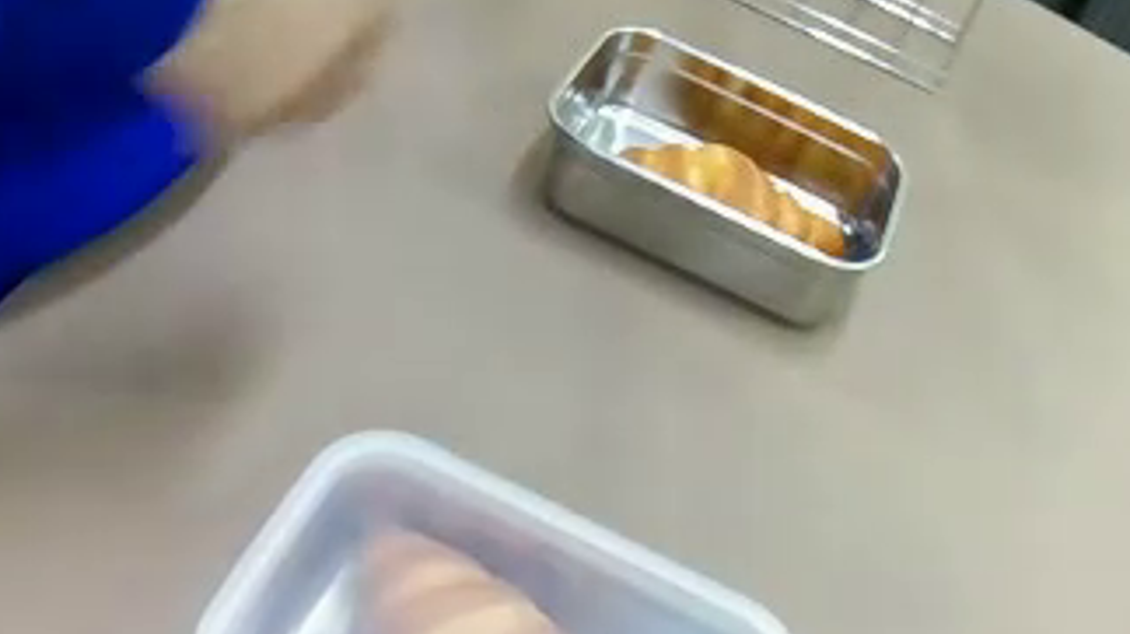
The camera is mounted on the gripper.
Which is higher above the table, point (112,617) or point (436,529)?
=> point (436,529)
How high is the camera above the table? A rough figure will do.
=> about 421 millimetres
